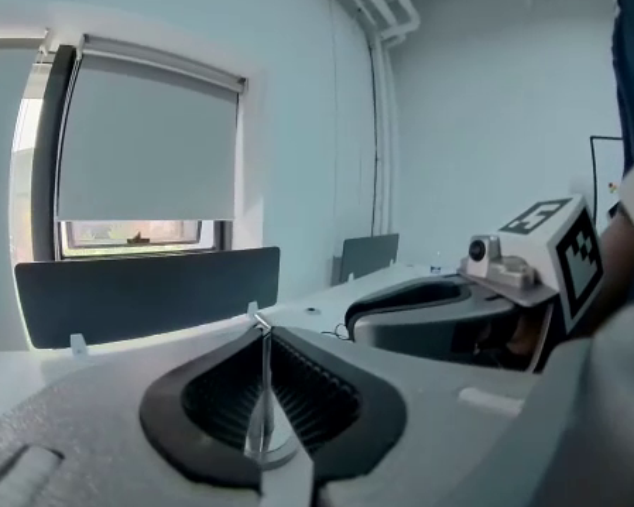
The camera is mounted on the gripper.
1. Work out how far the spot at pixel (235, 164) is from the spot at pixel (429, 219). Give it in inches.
Straight line: 58.0 in.
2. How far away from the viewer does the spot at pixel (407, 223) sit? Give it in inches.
Looks like 67.5 in.
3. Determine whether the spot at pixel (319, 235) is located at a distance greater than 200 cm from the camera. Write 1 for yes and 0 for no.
0
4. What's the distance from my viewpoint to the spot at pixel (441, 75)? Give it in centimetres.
130.8 cm.
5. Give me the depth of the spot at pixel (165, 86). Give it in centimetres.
The spot at pixel (165, 86) sits about 53.2 cm away.
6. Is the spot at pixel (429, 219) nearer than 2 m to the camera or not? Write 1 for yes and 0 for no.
1
